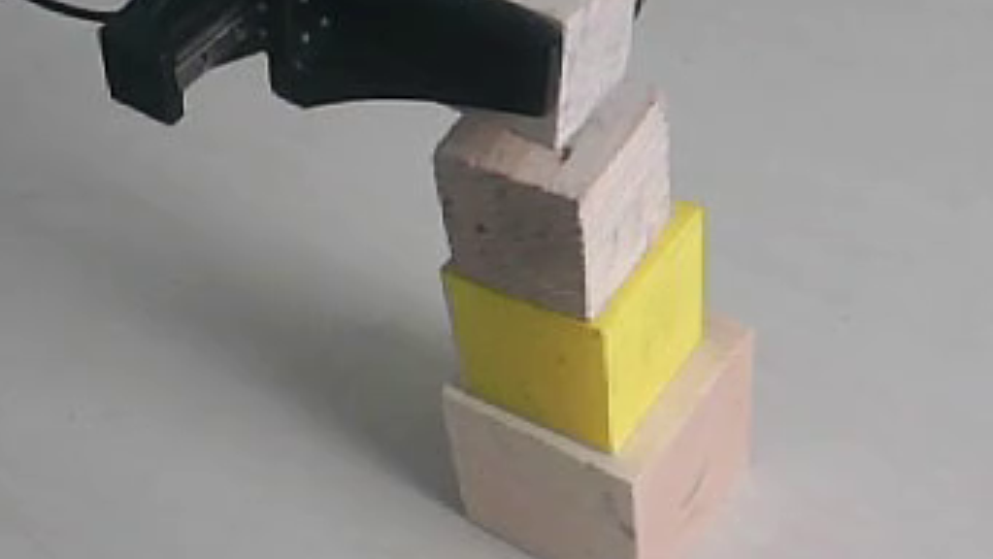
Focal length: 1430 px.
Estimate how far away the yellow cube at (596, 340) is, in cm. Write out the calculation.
Actual span ~ 8.3 cm
Opposite edges: (460, 379), (701, 312)
Apparent span = sqrt((701 - 460)**2 + (379 - 312)**2) = 250 px
Depth = focal length * actual span / apparent span = 1430 * 8.3 / 250 = 47.5 cm
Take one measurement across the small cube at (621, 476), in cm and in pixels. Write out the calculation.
Actual span ~ 10.8 cm
Opposite edges: (469, 516), (748, 444)
Apparent span = sqrt((748 - 469)**2 + (516 - 444)**2) = 288 px
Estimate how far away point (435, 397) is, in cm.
59.6
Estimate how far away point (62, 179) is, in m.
0.708
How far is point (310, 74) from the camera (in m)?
0.370
